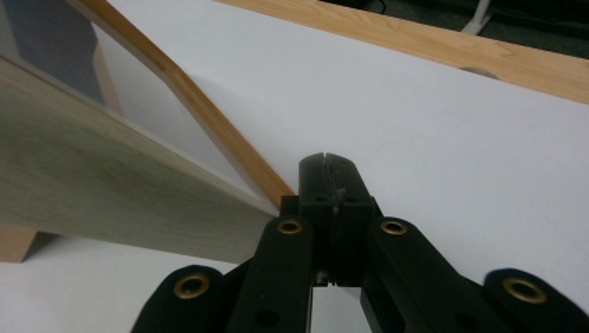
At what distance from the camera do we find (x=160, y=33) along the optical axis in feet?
1.213

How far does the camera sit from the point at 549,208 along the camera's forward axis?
0.184 meters

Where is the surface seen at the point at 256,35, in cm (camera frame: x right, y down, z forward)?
(-4.3, -15.1, 34.8)

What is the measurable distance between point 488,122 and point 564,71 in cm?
13.6

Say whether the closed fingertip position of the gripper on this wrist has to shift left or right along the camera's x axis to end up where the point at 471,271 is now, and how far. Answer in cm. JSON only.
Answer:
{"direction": "right", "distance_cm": 9.0}

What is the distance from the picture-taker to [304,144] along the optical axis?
235 millimetres

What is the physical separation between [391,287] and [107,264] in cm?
19.1

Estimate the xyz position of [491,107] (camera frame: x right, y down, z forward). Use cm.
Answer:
(15.9, -4.7, 24.1)

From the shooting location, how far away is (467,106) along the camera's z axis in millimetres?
245

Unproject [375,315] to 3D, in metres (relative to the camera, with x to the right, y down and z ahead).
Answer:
(0.019, 0.035, 0.070)

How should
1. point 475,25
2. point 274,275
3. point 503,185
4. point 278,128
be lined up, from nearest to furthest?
1. point 274,275
2. point 503,185
3. point 278,128
4. point 475,25

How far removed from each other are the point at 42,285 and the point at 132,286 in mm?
59

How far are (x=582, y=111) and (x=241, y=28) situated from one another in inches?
13.23

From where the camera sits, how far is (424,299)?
5.1 centimetres

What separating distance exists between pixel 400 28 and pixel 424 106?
16.4cm

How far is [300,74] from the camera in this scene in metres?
0.294

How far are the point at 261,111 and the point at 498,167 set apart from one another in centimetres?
18.5

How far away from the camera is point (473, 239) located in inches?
6.97

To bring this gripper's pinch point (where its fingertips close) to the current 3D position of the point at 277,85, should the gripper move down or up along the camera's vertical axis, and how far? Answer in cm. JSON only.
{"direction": "up", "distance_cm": 8.3}

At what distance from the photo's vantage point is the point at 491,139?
0.727 feet

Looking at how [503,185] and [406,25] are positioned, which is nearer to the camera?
[503,185]

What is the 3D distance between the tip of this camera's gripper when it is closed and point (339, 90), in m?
0.179

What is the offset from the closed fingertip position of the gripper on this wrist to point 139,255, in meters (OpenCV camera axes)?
(-0.107, 0.051, 0.078)

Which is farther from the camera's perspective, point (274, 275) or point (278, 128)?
point (278, 128)

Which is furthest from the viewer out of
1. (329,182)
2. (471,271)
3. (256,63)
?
(256,63)

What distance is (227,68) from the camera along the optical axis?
1.022 feet

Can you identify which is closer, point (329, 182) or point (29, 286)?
point (329, 182)
